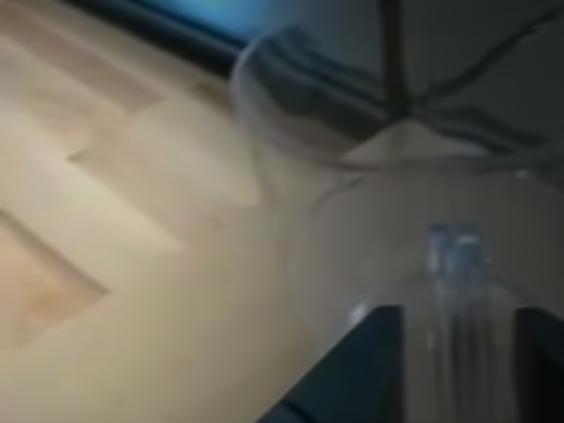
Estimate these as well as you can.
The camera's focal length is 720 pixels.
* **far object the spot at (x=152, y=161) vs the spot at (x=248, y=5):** the spot at (x=248, y=5)
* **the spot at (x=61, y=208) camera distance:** 34.6 cm
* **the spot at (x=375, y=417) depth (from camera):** 7.0 cm
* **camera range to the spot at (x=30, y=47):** 50.0 cm
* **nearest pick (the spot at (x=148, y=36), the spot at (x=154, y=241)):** the spot at (x=154, y=241)
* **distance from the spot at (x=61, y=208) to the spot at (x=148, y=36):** 17.3 cm
